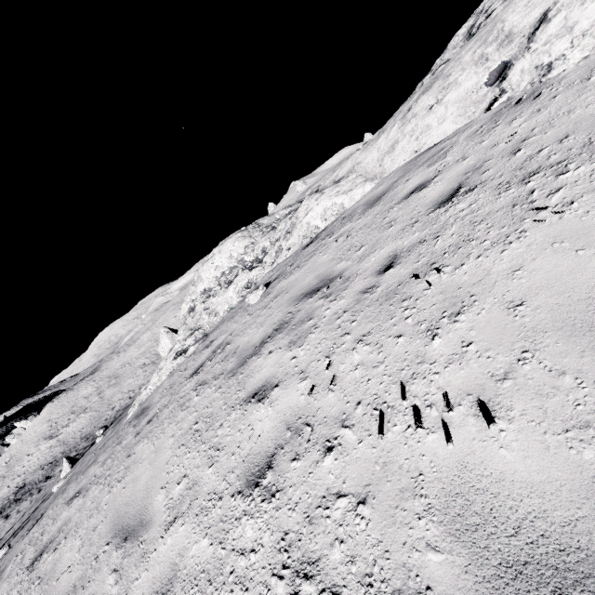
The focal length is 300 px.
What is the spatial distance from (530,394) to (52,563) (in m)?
7.03

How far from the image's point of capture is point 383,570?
1.74 m

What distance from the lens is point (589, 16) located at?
4.22 metres

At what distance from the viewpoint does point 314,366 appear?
344 centimetres

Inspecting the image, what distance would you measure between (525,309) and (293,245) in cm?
705

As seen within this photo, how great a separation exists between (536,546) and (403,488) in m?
0.70

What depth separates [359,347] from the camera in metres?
3.13

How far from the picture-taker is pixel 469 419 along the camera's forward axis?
6.38ft

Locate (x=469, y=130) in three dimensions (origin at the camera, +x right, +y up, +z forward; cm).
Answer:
(309, 301, 536)

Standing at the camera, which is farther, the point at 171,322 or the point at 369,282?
the point at 171,322

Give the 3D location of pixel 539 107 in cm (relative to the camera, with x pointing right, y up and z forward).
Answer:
(336, 264, 413)

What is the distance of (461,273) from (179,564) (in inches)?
153

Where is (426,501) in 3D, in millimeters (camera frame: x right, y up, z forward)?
(787, -1247, 1817)

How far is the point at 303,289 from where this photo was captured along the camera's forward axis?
5402 mm

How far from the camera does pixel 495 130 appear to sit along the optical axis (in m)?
4.59

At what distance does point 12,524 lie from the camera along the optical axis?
90.4ft

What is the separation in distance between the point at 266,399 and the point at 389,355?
5.51ft

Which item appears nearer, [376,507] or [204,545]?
[376,507]

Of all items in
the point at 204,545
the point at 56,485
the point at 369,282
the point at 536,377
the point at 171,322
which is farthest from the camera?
the point at 171,322

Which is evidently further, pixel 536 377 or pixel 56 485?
pixel 56 485

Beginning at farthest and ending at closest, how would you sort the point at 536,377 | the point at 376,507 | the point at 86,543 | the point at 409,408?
the point at 86,543 > the point at 409,408 > the point at 376,507 > the point at 536,377

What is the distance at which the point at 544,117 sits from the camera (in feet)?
12.7

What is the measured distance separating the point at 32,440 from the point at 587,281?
81168 mm
